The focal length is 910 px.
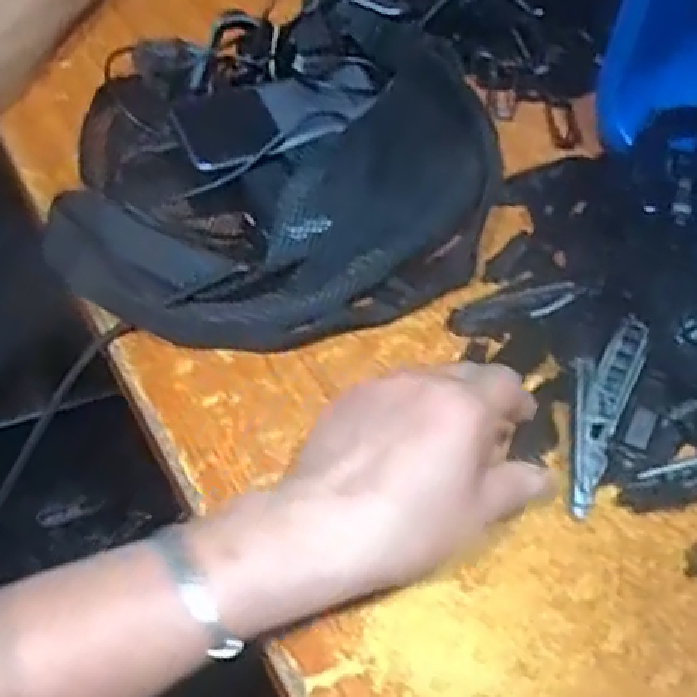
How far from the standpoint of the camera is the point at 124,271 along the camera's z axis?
502mm

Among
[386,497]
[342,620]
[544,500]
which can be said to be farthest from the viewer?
[544,500]

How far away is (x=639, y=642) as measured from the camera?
412 mm

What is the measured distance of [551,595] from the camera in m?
0.42

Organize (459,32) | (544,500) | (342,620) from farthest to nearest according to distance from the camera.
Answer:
(459,32) → (544,500) → (342,620)

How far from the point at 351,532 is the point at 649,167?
1.116 ft

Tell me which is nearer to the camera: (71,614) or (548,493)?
(71,614)

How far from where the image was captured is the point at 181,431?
18.21 inches

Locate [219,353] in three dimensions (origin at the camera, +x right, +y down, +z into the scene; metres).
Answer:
(-0.072, 0.003, 0.502)

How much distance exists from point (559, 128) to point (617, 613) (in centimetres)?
35.8

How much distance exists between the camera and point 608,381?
1.548 feet

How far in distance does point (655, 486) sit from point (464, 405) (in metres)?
0.13

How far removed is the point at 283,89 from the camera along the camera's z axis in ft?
1.87

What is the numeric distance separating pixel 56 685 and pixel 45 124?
1.409ft

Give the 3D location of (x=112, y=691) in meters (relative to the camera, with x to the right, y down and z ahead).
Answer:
(-0.081, 0.118, 0.311)

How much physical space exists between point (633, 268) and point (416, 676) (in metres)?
0.26

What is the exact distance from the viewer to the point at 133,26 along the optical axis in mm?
695

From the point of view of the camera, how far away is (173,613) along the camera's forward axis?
318 mm

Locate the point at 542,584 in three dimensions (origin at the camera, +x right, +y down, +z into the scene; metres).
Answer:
(0.091, 0.111, 0.427)

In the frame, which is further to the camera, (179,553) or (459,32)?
(459,32)

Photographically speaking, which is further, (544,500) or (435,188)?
(435,188)

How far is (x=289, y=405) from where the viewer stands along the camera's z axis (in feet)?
1.58

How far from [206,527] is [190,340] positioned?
18.3 centimetres
